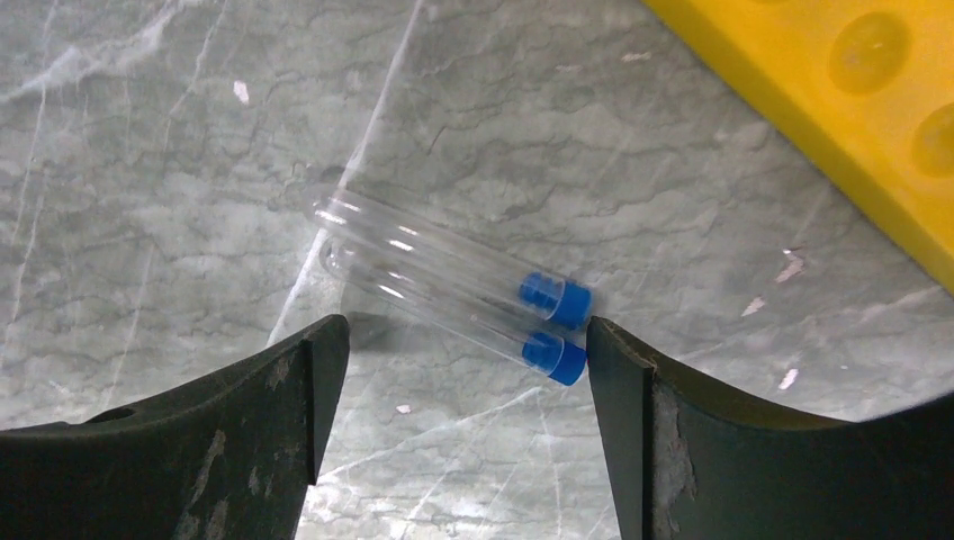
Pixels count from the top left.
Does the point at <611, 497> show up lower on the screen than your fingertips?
Yes.
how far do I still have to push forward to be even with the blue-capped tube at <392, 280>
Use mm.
Approx. 11 mm.
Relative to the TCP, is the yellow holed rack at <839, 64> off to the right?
Yes.
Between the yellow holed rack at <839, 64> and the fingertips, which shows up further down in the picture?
The fingertips.
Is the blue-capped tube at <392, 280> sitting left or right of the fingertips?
Left.
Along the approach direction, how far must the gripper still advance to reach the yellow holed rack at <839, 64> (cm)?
Approx. 2.6 cm.
